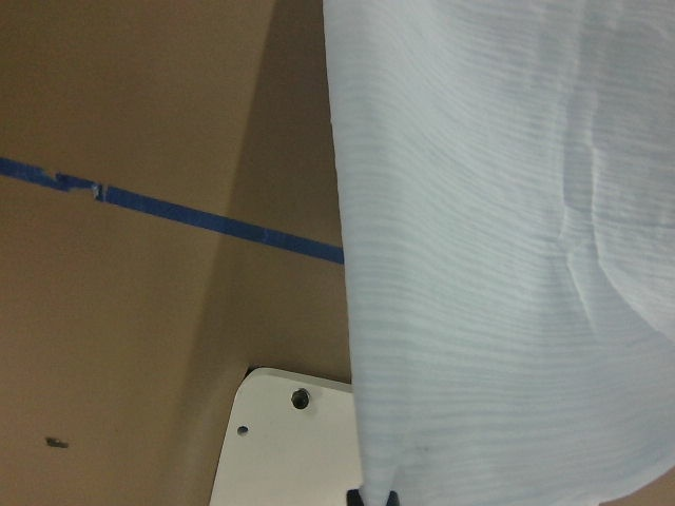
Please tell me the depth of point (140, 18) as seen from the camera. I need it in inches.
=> 11.1 inches
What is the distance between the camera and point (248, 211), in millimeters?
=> 302 millimeters
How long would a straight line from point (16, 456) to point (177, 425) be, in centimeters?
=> 10.6 centimeters
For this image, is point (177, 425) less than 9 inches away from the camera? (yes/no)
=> No
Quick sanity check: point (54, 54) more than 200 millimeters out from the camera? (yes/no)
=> Yes
